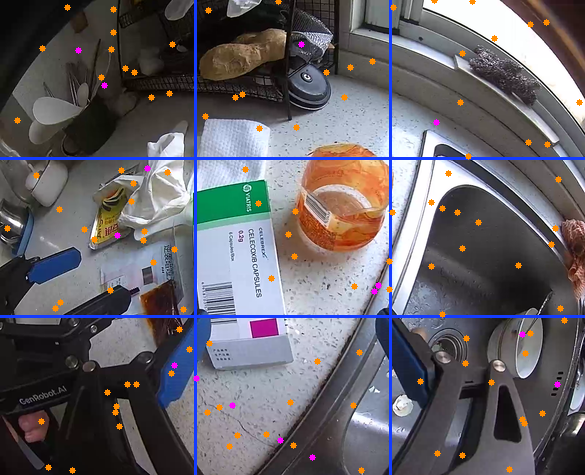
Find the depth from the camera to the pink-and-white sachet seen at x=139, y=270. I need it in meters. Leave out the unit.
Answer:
0.17
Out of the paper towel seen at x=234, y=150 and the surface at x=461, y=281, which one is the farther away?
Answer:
surface at x=461, y=281
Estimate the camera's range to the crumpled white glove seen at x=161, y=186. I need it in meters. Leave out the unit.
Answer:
0.15
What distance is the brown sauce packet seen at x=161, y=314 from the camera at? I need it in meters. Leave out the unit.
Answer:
0.15
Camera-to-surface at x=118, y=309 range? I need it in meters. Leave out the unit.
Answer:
0.10
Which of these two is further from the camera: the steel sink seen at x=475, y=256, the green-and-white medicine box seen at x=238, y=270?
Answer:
steel sink
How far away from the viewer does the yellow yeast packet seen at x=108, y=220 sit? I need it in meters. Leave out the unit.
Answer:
0.19
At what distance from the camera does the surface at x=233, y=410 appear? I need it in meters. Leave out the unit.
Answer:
0.13
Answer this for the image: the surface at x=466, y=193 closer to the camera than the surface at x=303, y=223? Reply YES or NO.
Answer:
NO
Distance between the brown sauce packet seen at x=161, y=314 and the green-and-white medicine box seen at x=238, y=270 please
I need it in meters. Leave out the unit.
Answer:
0.08
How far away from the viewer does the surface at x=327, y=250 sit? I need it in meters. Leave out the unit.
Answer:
0.17
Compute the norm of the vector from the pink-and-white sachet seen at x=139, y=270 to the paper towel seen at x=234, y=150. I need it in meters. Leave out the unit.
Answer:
0.15
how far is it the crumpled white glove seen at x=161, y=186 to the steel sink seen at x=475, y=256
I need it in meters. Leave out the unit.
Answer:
0.43
